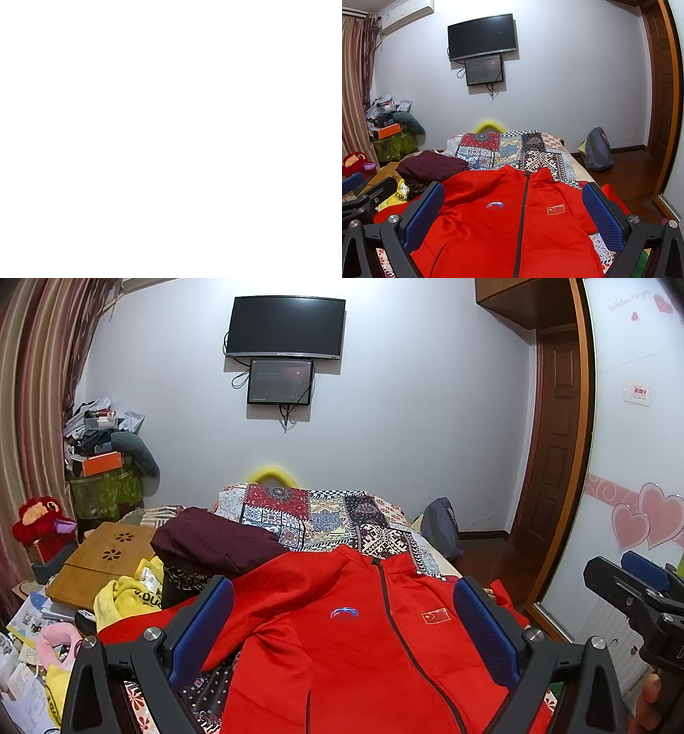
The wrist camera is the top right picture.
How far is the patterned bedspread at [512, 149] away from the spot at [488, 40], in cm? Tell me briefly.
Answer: Best guess: 121 centimetres.
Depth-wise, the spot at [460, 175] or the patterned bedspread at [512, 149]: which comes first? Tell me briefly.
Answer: Should be the spot at [460, 175].
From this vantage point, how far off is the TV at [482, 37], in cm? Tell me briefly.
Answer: About 147 centimetres.
